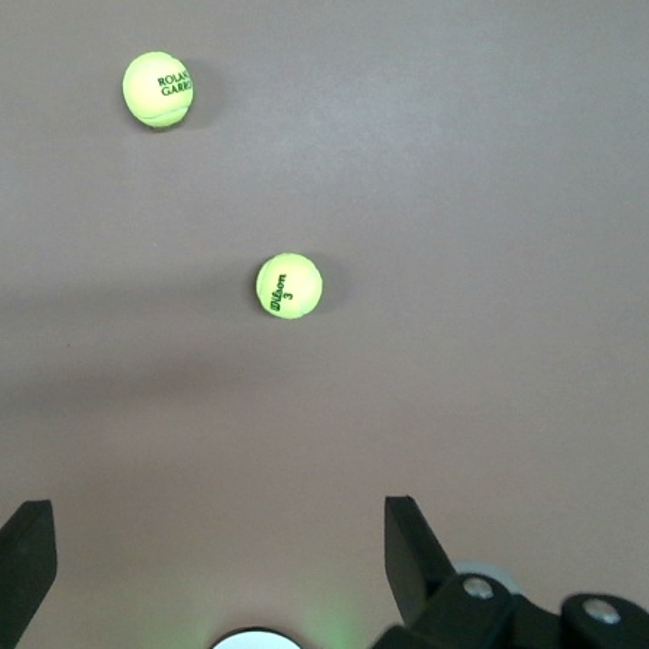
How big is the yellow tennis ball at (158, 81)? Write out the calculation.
True size ~ 6.8 cm
Edges: (158, 52), (158, 126)
Apparent size = 126 - 52 = 74 px
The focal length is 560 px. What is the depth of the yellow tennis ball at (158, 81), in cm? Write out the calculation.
Depth = focal length * true size / apparent size = 560 * 6.8 / 74 = 51.5 cm
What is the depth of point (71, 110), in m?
0.589
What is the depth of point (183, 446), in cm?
66.3
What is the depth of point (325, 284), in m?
0.624
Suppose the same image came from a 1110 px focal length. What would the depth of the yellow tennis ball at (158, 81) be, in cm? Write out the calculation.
Depth = focal length * true size / apparent size = 1110 * 6.8 / 74 = 102.0 cm
